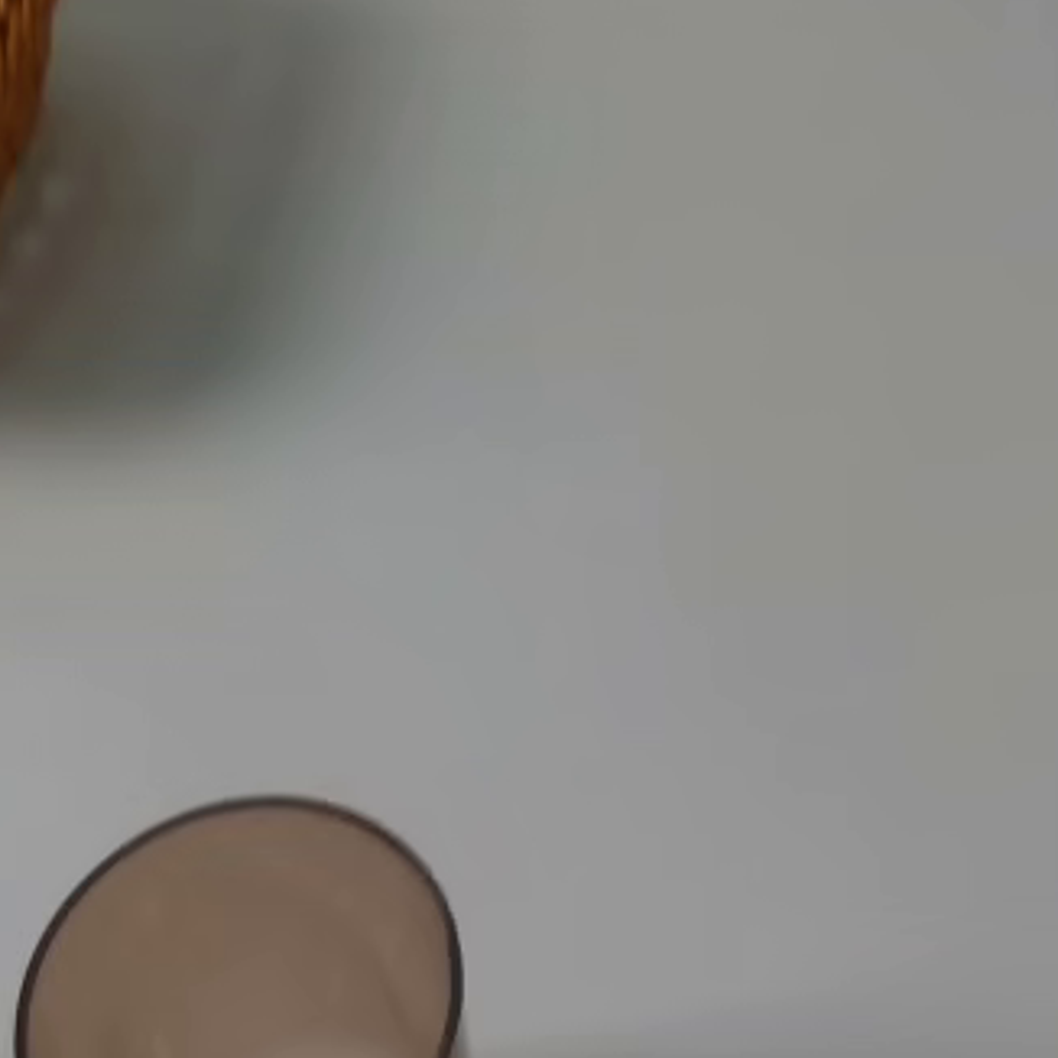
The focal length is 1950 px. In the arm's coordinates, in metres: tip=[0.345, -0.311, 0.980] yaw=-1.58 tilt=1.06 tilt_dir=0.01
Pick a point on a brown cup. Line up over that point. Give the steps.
Brown cup: at (254, 1001)
Going straight down, the gripper lands: below the image
Error right in the image ≈ -0.081 m
Error up in the image ≈ 0.090 m
Image right, in the arm's axes = (cos(yaw), sin(yaw)) = (cos(-1.58), sin(-1.58)) = (-0.009, -1.000)
Image up, in the arm's axes = (-sin(yaw), cos(yaw)) = (1.000, -0.009)
Move = error right × image right + error up × image up = -0.081 × (-0.009, -1.000) + 0.090 × (1.000, -0.009) = (0.091, 0.080) m
New position = tip + move = (0.345, -0.311) + (0.091, 0.080) = (0.436, -0.231) m
Length of the move = √(0.091² + 0.080²) = 0.121 m
Lined up before moving (within 0.02 m)? 0.121 ≥ 0.02, so no
